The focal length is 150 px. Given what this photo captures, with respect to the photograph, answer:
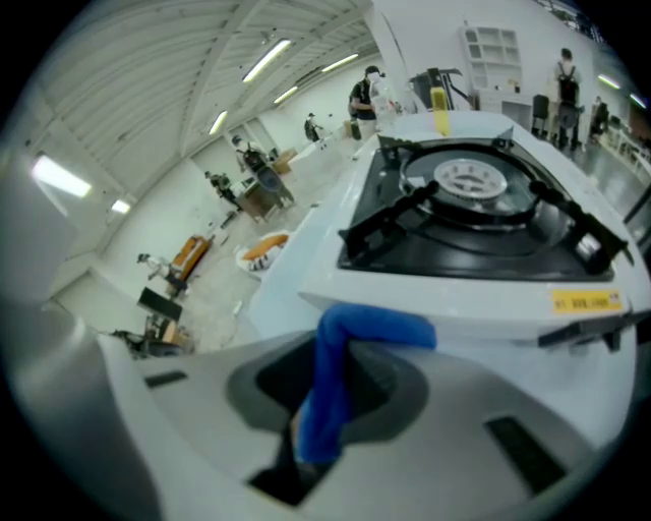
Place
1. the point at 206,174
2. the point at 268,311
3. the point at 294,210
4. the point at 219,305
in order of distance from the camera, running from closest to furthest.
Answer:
the point at 268,311 → the point at 219,305 → the point at 294,210 → the point at 206,174

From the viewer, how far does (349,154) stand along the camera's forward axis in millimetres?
3786

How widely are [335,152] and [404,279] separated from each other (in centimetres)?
479.2

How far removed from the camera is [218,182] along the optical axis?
3910mm

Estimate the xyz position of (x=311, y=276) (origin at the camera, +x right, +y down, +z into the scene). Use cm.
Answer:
(-1.4, 1.6, 11.3)

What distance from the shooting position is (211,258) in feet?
11.439

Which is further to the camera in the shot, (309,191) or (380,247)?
(309,191)

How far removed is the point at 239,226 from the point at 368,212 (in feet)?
15.125

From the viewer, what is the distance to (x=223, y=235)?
12.664 feet

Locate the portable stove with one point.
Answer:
[478,203]

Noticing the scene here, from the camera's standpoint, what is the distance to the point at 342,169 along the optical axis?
324.1 centimetres

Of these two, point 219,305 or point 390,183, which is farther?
point 219,305

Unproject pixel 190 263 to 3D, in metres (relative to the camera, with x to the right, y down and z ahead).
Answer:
(-4.174, 0.241, 3.594)

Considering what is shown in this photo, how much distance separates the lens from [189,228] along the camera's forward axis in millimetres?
3816

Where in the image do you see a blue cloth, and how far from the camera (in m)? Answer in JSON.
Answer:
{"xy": [331, 371], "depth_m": 0.086}

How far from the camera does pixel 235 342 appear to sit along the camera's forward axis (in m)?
1.510

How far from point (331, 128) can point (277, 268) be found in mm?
7052

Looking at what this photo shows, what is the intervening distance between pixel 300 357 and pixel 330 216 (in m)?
0.249

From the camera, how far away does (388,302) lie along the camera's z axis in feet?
0.253
